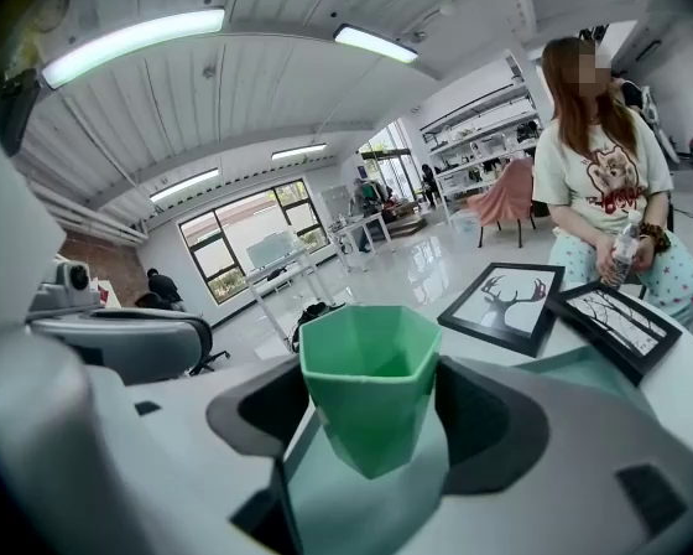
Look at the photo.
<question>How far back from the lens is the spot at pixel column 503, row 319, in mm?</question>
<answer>Around 203 millimetres.</answer>
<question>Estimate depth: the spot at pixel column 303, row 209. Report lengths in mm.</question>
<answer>4988 millimetres from the camera.</answer>
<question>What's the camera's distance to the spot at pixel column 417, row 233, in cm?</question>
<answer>Around 365.9 centimetres.</answer>
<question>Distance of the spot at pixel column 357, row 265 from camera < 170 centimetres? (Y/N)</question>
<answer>N</answer>
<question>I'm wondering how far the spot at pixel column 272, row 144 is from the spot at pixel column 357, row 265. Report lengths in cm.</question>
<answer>Approximately 290.3 centimetres.</answer>
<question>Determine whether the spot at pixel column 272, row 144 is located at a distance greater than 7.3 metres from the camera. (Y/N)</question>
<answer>N</answer>
